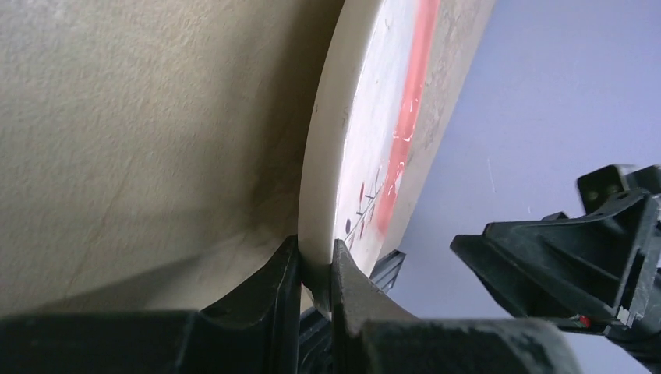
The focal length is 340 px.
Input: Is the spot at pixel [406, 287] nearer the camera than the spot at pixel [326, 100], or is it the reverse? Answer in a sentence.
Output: Between the spot at pixel [406, 287] and the spot at pixel [326, 100], the one closer to the camera is the spot at pixel [326, 100].
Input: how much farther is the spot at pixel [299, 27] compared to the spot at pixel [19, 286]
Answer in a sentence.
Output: Compared with the spot at pixel [19, 286], the spot at pixel [299, 27] is farther from the lens by 2.2 inches.
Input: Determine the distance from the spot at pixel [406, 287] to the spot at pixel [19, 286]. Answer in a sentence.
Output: Measured point to point, the spot at pixel [406, 287] and the spot at pixel [19, 286] are 24.3 inches apart.
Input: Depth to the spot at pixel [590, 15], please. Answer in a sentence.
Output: The z-distance from the camera to the spot at pixel [590, 15] is 20.7 inches.
